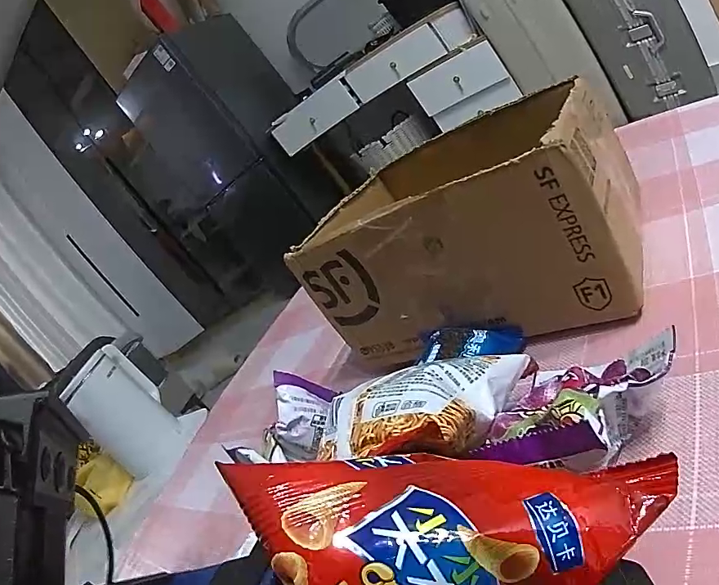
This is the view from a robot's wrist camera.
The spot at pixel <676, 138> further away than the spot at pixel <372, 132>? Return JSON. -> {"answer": false}
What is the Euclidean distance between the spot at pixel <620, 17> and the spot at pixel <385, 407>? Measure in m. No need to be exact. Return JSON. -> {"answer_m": 1.9}
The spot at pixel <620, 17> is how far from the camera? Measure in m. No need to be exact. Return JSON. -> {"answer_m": 1.5}
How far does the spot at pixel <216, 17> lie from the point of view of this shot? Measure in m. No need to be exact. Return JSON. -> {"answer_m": 2.5}
